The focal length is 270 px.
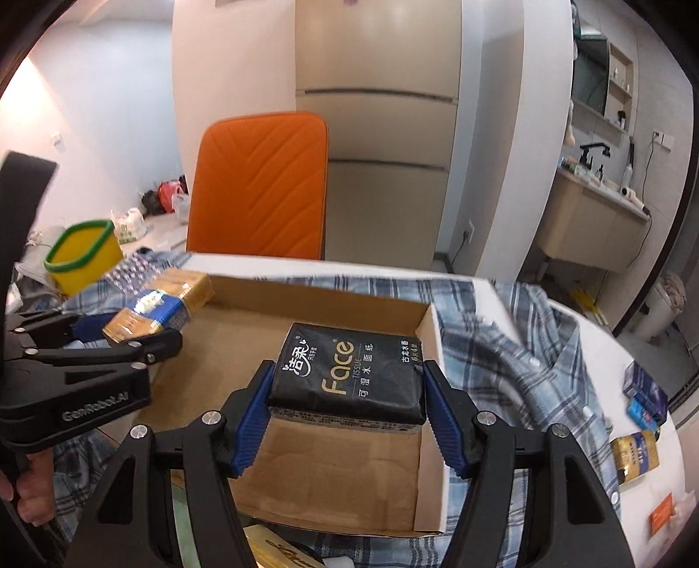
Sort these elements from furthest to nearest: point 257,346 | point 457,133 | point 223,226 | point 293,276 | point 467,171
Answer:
1. point 467,171
2. point 457,133
3. point 223,226
4. point 293,276
5. point 257,346

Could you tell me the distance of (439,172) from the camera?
0.796m

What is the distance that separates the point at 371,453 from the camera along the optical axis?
0.165 meters

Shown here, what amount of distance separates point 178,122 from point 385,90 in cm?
128.3

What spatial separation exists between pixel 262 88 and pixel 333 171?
0.760 meters

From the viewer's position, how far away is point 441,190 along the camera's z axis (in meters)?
0.836

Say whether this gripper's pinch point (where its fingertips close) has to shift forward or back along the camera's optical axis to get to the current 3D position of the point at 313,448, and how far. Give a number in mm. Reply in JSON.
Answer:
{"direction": "forward", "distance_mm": 36}

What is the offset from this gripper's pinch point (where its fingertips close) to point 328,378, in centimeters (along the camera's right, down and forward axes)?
(-0.9, -0.4, -2.7)

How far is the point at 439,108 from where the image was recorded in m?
0.650

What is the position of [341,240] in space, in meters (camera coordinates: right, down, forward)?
(-0.029, -0.208, 1.017)

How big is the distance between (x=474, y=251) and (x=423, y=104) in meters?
0.730

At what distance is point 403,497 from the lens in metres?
0.140

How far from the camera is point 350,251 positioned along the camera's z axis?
3.438 ft

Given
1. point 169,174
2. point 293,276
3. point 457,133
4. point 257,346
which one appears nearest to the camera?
point 257,346

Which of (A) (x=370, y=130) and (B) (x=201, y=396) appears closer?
(B) (x=201, y=396)

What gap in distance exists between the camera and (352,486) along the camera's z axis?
146 millimetres

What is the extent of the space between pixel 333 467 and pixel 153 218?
3.001 meters

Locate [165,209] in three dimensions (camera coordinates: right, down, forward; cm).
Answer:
(-187.4, -87.1, 217.1)

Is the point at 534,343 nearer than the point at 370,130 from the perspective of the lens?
Yes

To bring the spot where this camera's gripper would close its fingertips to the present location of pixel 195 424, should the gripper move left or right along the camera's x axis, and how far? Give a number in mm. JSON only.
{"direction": "left", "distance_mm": 49}

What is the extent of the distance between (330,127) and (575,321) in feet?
2.689

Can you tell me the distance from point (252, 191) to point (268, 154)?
3.39 inches

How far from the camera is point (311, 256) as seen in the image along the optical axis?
484 millimetres

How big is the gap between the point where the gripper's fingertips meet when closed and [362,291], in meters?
0.171

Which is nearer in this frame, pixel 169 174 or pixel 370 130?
pixel 370 130

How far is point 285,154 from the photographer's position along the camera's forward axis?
0.433 m

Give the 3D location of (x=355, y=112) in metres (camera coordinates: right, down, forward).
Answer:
(0.019, -0.563, 0.691)
